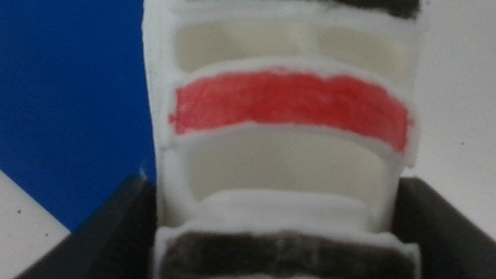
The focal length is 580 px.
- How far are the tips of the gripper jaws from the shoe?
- 1.9 in.
